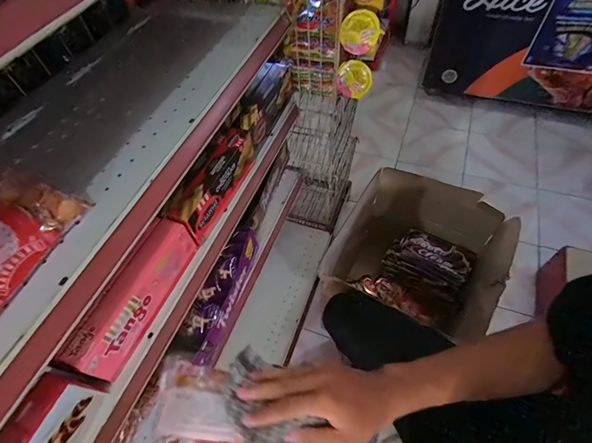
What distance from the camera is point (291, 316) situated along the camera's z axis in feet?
3.338

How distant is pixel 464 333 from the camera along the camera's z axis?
881mm

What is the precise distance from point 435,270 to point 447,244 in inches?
4.71

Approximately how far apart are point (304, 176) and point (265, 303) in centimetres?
60.0

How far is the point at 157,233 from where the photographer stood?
19.13 inches

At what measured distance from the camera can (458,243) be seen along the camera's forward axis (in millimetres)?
1097

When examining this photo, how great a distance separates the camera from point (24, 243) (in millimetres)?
319

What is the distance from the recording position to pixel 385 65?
1820 millimetres

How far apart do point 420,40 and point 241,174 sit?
6.759 ft

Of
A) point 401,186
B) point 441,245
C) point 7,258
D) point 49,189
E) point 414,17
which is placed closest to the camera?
point 7,258

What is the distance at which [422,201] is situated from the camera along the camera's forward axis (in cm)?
103.4

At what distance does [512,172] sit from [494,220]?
0.670 meters

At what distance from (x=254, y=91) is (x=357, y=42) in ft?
0.718

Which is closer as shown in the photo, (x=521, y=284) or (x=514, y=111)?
(x=521, y=284)

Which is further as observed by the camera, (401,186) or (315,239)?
(315,239)

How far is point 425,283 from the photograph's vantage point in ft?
3.544

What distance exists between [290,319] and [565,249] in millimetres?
875

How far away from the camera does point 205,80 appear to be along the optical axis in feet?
1.602

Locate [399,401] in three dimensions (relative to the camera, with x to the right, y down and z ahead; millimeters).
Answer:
(115, 201, 371)

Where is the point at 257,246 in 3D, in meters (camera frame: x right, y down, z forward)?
(-0.091, 0.060, 0.792)

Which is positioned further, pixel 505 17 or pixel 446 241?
pixel 505 17

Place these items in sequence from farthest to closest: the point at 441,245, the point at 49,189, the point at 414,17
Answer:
1. the point at 414,17
2. the point at 441,245
3. the point at 49,189

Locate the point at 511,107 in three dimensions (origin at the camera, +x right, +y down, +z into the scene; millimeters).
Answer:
(1038, -551, 1601)
